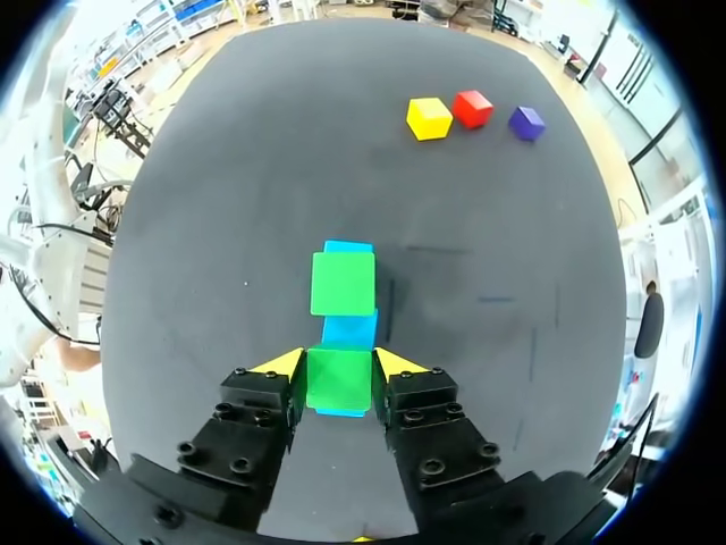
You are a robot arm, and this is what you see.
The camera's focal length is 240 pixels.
Comparing the point at (537,301) and the point at (368,266), the smaller distance from the camera belongs to the point at (368,266).
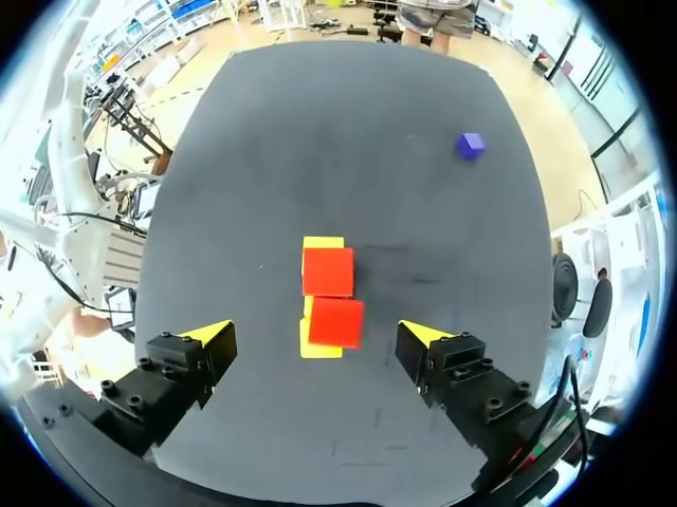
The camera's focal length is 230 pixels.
Comparing the point at (156,264) and the point at (154,187), the smaller distance from the camera belongs to the point at (156,264).
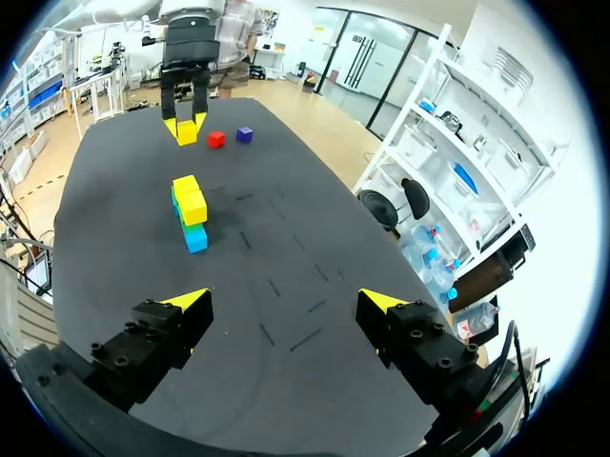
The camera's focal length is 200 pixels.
Comparing the point at (329,218) and the point at (373,120), the smaller distance from the camera belongs to the point at (329,218).
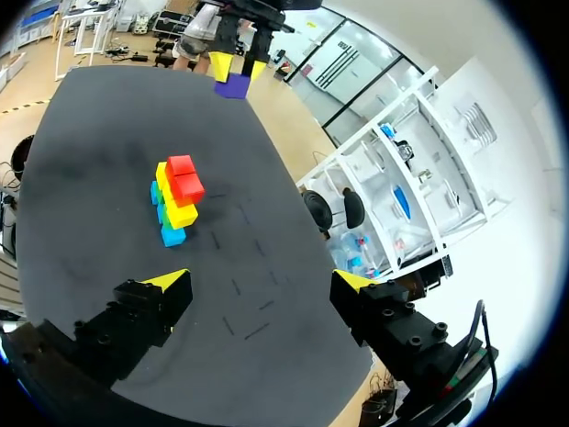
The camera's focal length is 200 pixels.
Comparing the point at (358,228) and the point at (355,235), the smaller distance from the camera belongs to the point at (355,235).
